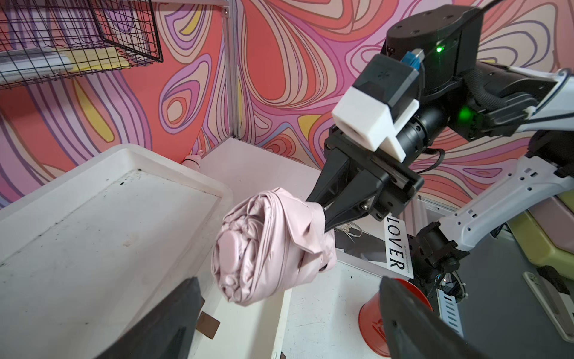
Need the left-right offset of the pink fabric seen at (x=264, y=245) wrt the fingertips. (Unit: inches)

0.6 in left

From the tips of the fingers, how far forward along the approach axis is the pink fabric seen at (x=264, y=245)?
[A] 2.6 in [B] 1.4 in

B

